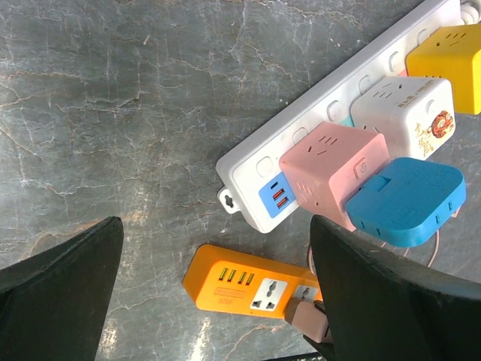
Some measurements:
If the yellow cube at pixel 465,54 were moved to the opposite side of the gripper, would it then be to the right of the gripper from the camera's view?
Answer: No.
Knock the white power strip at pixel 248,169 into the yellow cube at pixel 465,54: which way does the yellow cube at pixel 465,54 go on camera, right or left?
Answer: Right.
